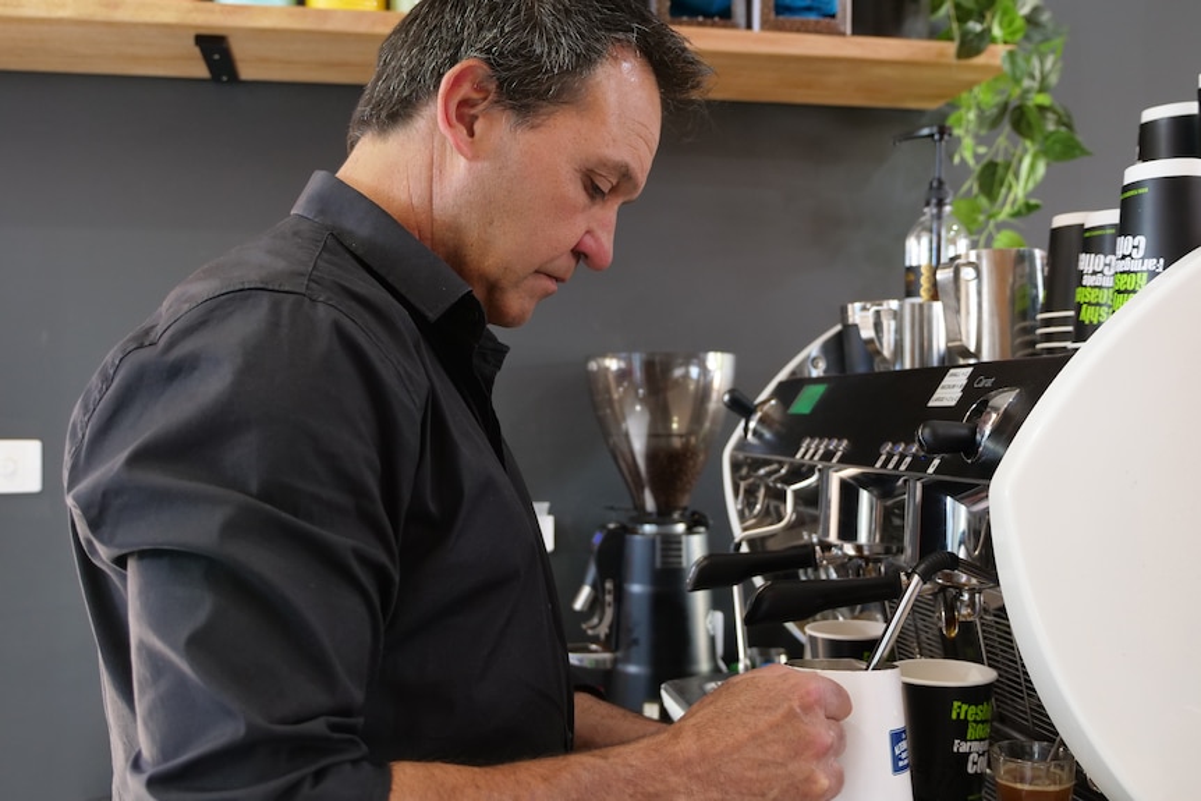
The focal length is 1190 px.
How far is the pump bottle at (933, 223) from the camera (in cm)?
168.4
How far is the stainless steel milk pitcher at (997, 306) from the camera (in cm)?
114.0
